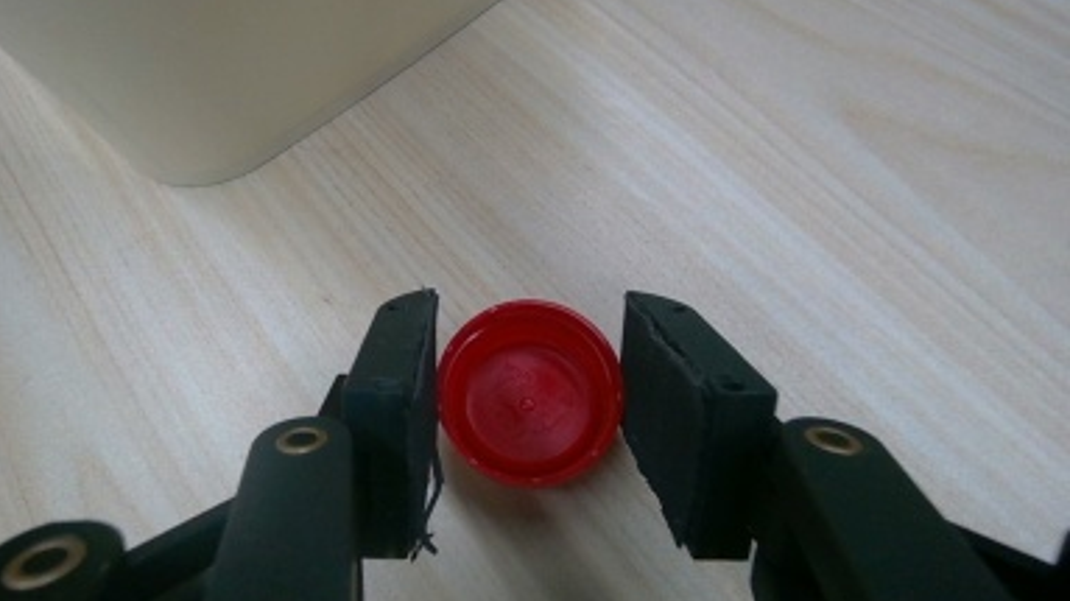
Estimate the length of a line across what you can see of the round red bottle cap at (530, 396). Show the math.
Real size ≈ 3.0 cm
Opposite edges: (530, 300), (530, 484)
Size in the image = 484 − 300 = 184 px
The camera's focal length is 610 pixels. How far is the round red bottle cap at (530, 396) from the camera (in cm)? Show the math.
Depth = focal length × real size ÷ size in the image = 610 × 3.0 ÷ 184 = 9.9 cm
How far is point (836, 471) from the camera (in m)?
0.062
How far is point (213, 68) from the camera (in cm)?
11.6
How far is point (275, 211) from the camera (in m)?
0.140
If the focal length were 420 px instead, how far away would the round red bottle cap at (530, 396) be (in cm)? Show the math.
Depth = focal length × real size ÷ size in the image = 420 × 3.0 ÷ 184 = 6.8 cm
